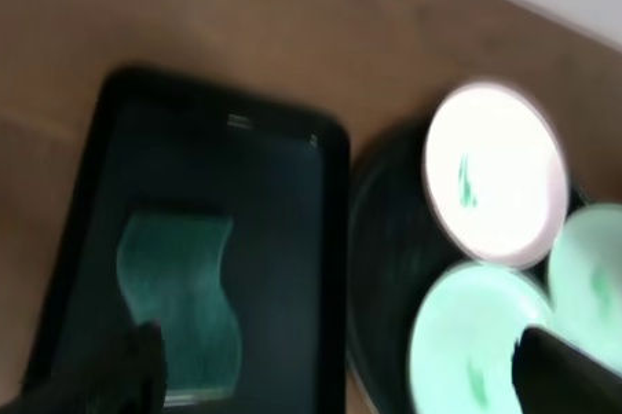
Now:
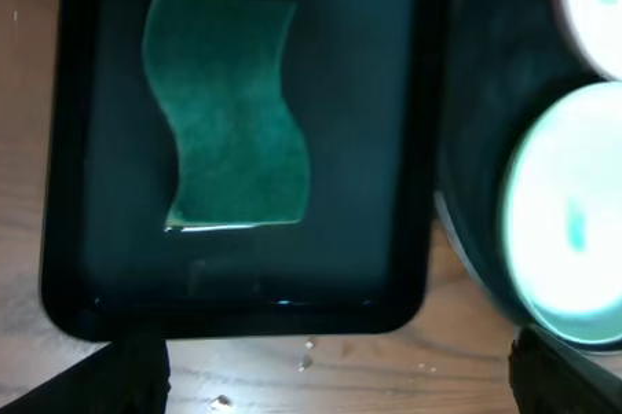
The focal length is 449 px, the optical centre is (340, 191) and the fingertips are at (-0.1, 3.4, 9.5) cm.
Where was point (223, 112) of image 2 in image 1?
[175, 302]
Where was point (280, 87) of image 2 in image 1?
[219, 280]
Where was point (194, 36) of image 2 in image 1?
[157, 246]
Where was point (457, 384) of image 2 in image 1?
out of view
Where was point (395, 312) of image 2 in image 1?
out of view
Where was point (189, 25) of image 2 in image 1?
[153, 239]
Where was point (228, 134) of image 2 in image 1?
[177, 319]
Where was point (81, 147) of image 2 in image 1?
[56, 335]
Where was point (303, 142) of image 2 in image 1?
[237, 322]
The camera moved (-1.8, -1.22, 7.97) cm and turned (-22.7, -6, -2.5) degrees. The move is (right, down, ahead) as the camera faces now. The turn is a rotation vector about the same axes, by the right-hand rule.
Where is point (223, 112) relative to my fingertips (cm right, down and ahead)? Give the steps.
Same point in image 1: (175, 302)
Lens distortion: small
With the camera's turn undone = (175, 302) rotated by (22.7, 6, 2.5) degrees = (228, 115)
Disparity in x = 228 - 223 = 5 px, too small to triangulate
Depth ≈ 21.9 cm
Right of the camera = (x - centre x) · depth / focal length = (223 - 340) · 21.9 / 449 = -5.7 cm
Down from the camera = (y - centre y) · depth / focal length = (112 - 191) · 21.9 / 449 = -3.9 cm
Offset = (right, down, depth) - fingertips = (-5.7, -3.9, 21.9) - (-0.1, 3.4, 9.5) = (-5.6, -7.3, 12.4) cm
Is that point where the fingertips would close? no
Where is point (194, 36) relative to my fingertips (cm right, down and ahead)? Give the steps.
Same point in image 1: (157, 246)
Lens distortion: small
With the camera's turn undone = (157, 246) rotated by (22.7, 6, 2.5) degrees = (207, 59)
Disparity in y = 59 - 36 = 23 px
Pixels from centre = 59 - 191 = -132 px
Depth = (focal length · move down - pixels from centre · move ahead) / disparity = (449 · (-1.22) - (-132) · 7.97) / 23 = (-547.78 - (-1052.04)) / 23 = 504.26 / 23 = 21.9 cm
Right of the camera = (x - centre x) · depth / focal length = (194 - 340) · 21.9 / 449 = -7.1 cm
Down from the camera = (y - centre y) · depth / focal length = (36 - 191) · 21.9 / 449 = -7.6 cm
Offset = (right, down, depth) - fingertips = (-7.1, -7.6, 21.9) - (-0.1, 3.4, 9.5) = (-7.0, -11.0, 12.4) cm
Is that point where the fingertips would close? no
